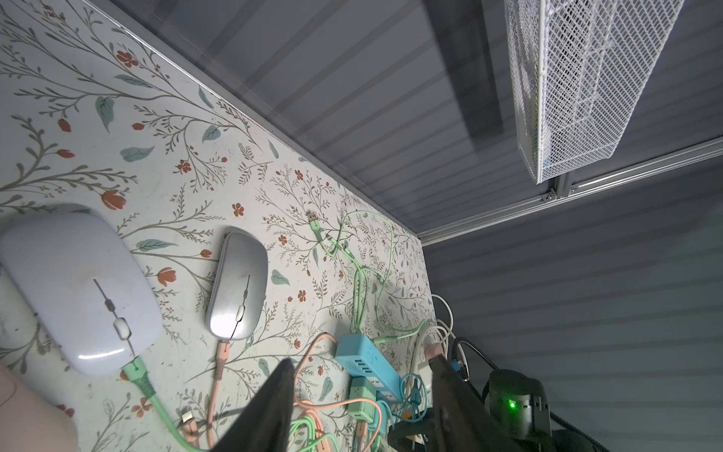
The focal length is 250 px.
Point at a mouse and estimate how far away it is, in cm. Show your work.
Location: (242, 272)
Edge pixels: (214, 281), (265, 293)
Span in the image = sqrt((265 - 214)**2 + (293 - 281)**2) = 52 px
Physical span ~ 5.3 cm
Distance = focal length * physical span / span in the image = 250 * 5.3 / 52 = 25.5 cm
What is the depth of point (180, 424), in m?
0.21
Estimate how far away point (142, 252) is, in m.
0.22
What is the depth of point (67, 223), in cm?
17.6
